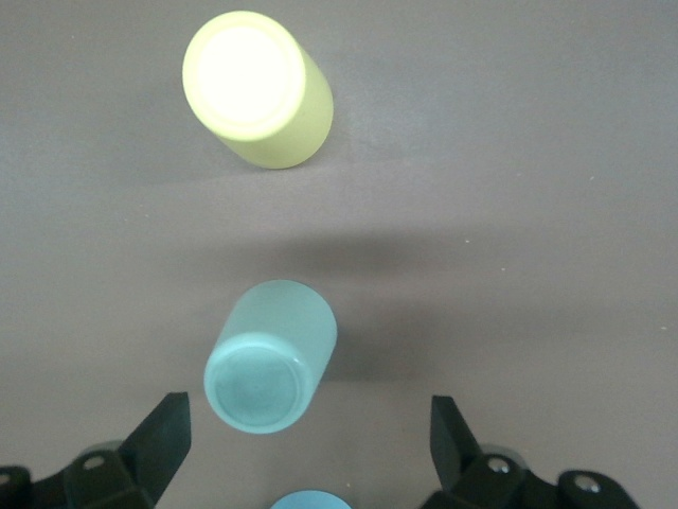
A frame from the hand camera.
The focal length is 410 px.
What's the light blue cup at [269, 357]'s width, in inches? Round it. 2 inches
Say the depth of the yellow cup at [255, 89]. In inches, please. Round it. 7 inches
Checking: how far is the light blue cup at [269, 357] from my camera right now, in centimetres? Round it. 20 centimetres
